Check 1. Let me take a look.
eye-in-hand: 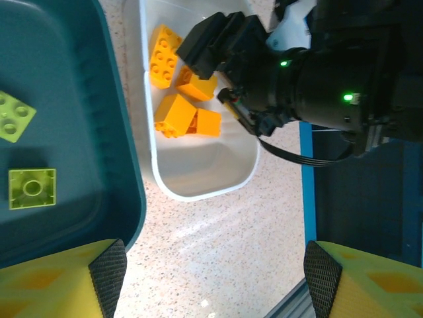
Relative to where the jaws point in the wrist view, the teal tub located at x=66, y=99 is 1 centimetre up.
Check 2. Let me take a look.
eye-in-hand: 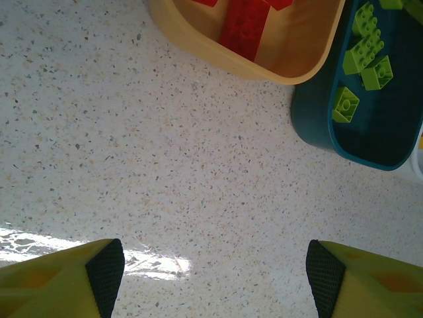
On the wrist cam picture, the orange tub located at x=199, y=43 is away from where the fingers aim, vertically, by 6 centimetres up.
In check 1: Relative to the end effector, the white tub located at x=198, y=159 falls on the left.
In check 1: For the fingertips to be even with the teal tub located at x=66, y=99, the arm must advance 17 centimetres.
